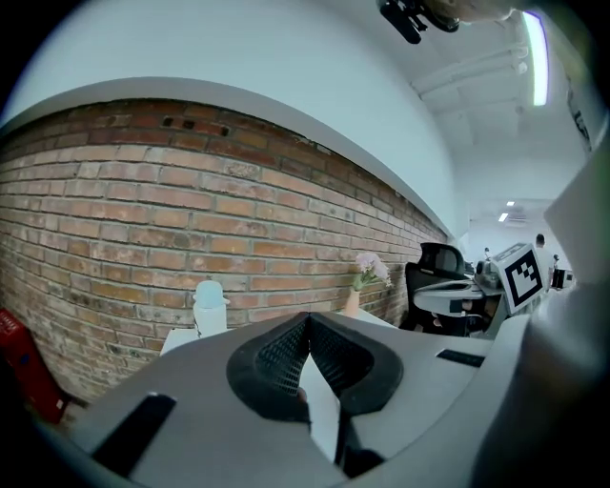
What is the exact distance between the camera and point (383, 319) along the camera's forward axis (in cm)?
87.3

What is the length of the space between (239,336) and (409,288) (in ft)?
3.708

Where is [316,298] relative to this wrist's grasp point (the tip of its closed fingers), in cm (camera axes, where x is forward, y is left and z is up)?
(45.1, -4.0, -17.4)

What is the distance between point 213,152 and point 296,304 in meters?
0.576

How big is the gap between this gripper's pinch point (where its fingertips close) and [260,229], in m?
0.366

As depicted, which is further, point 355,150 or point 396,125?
point 396,125

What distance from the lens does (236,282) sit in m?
0.407

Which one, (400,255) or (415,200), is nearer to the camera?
(415,200)

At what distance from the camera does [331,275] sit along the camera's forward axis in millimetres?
587

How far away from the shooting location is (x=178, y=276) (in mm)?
322

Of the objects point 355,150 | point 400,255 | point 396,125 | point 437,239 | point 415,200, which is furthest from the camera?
point 437,239

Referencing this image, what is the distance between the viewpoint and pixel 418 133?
703 mm

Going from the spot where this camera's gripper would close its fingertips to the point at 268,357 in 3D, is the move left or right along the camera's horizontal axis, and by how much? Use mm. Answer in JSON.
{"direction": "left", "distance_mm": 25}

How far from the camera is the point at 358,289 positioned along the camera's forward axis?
56.9cm

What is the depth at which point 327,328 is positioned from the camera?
7.7 cm

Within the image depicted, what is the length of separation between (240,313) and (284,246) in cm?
26.3

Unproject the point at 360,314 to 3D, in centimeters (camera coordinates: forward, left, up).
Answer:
(61.5, -26.2, -33.7)

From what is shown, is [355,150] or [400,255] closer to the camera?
[355,150]

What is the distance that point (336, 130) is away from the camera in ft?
1.233

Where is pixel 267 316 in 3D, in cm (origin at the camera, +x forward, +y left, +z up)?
(46.1, 13.1, -25.8)

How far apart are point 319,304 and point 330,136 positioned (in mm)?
630

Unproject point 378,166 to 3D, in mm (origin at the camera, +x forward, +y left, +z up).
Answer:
(532, -313, 326)

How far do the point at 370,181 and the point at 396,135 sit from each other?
0.923ft

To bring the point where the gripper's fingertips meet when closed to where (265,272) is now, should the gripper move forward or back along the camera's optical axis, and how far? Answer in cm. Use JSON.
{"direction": "forward", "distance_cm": 34.0}

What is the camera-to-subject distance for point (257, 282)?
43.9 cm

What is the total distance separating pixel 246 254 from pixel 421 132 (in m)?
1.391

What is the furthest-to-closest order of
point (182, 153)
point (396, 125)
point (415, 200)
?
point (415, 200), point (396, 125), point (182, 153)
